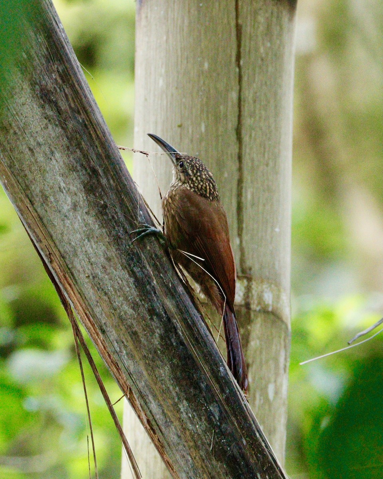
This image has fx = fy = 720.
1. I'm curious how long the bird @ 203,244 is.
Roughly 22.0 cm.
